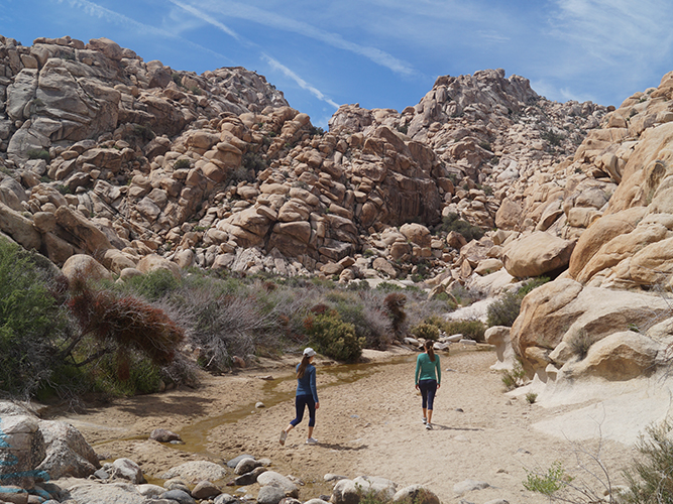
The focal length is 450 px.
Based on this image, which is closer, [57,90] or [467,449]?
[467,449]

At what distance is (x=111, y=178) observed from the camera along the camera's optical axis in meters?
45.8

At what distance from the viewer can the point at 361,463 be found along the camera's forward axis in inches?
268

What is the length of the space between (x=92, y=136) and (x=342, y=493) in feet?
173

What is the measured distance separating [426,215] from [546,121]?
3840 centimetres

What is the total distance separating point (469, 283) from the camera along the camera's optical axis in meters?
35.4

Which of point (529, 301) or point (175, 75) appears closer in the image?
point (529, 301)

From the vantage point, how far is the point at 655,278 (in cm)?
922

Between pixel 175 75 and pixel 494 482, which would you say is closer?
pixel 494 482

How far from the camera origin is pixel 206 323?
15.3 metres

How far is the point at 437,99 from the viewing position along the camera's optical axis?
72551 mm

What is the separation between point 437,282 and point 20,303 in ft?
114

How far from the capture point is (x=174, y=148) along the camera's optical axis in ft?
161

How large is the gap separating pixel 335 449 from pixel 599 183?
23.5 meters

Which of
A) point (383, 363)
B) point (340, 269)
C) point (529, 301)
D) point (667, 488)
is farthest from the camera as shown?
point (340, 269)

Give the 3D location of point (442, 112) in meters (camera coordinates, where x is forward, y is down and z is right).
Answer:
(71.22, -22.16, 16.87)

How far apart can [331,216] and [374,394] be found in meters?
34.0

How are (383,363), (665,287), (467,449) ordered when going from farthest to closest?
(383,363) > (665,287) > (467,449)

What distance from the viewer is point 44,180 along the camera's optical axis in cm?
4321

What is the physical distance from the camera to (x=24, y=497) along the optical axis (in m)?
4.03

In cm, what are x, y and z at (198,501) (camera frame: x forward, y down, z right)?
(543, 295, -162)

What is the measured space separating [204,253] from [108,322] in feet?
102

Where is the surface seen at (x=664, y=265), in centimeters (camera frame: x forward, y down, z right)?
(919, 28, 685)
